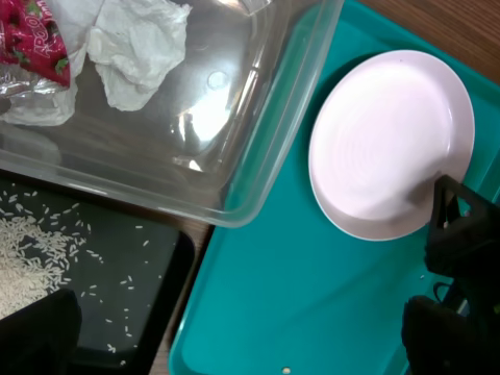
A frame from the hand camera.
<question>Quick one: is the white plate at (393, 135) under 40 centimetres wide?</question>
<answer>Yes.</answer>
